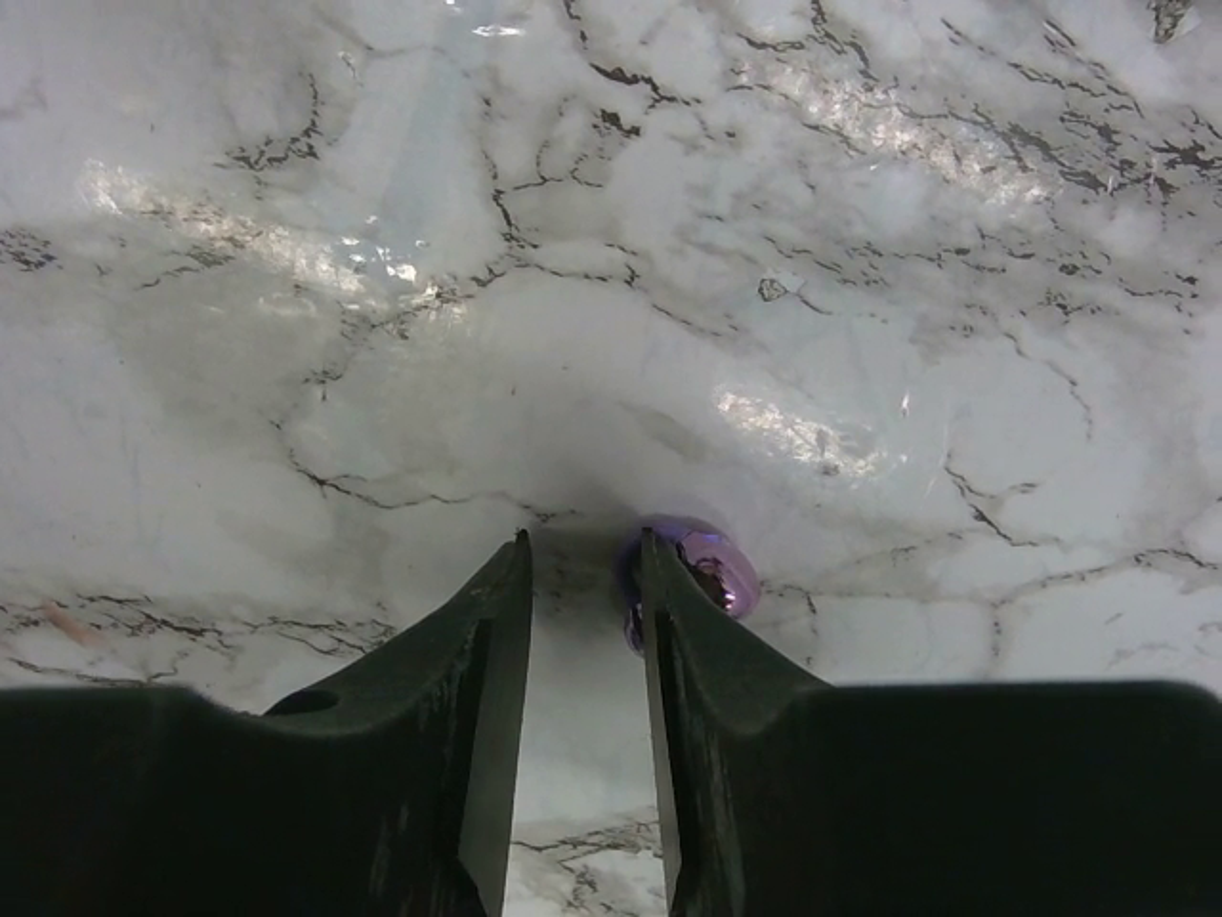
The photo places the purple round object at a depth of 15 cm.
